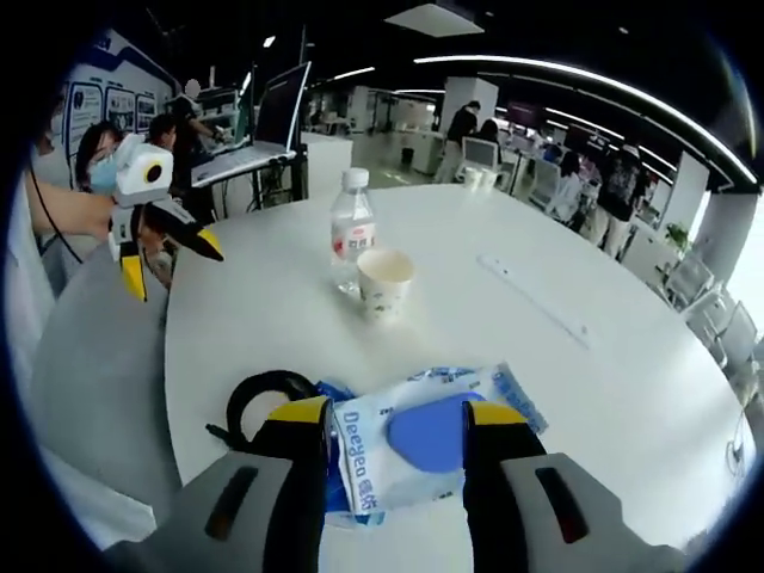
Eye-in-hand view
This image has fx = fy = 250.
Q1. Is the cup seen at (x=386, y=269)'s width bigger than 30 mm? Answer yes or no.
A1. Yes.

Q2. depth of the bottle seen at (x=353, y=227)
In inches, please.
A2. Roughly 11.9 in.

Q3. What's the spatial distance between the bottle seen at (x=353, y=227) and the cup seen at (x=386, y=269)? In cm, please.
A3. I get 6.7 cm.

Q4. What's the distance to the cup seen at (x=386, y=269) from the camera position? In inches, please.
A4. Close to 11.7 in.

